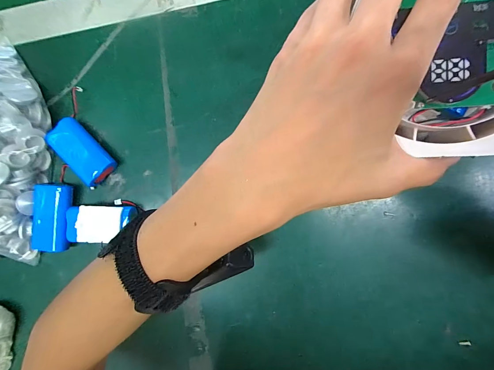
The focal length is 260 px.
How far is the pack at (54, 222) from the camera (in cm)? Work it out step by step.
Edges: (53, 184), (50, 252)
Real size ≈ 7.1 cm
Size in pixels = √((53 − 50)² + (252 − 184)²) = 68 px
Distance from the camera = focal length × real size / size in pixels = 260 × 7.1 / 68 = 27.1 cm
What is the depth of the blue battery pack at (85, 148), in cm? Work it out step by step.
Edges: (55, 125), (105, 178)
Real size ≈ 7.4 cm
Size in pixels = √((105 − 55)² + (178 − 125)²) = 73 px
Distance from the camera = focal length × real size / size in pixels = 260 × 7.4 / 73 = 26.4 cm
